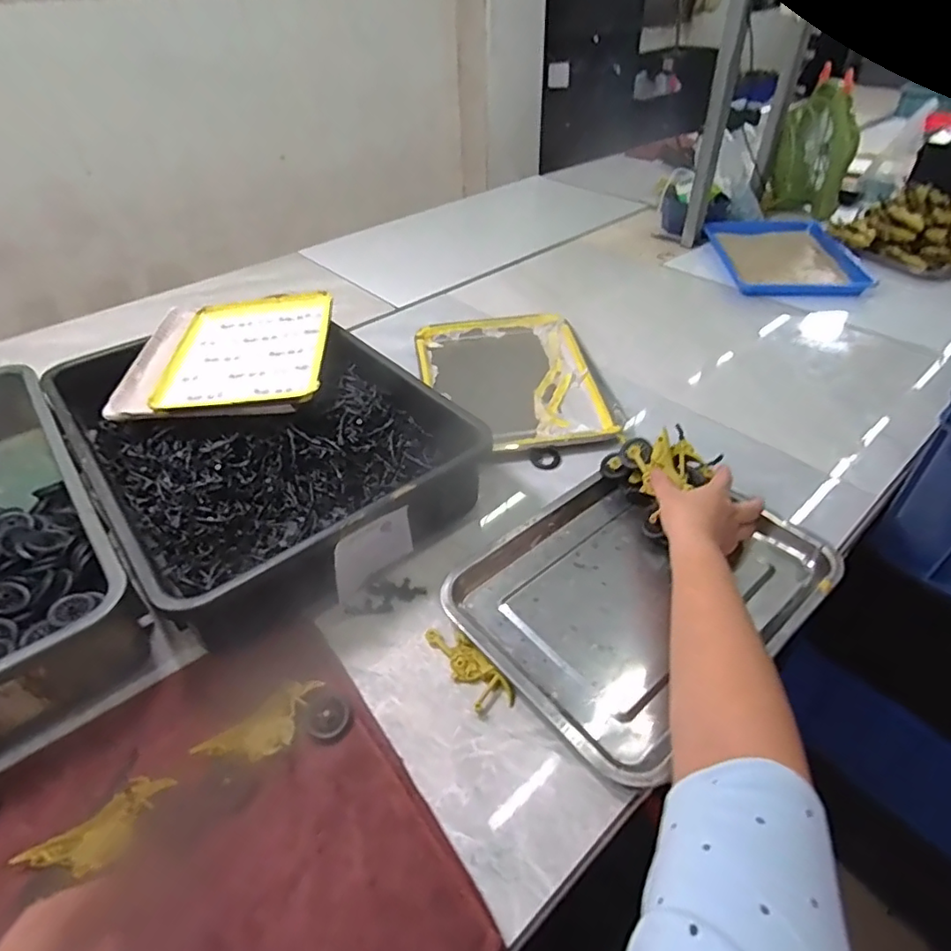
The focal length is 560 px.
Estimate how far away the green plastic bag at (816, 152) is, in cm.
131.7
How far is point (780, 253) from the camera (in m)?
1.176
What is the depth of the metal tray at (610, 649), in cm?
57.0
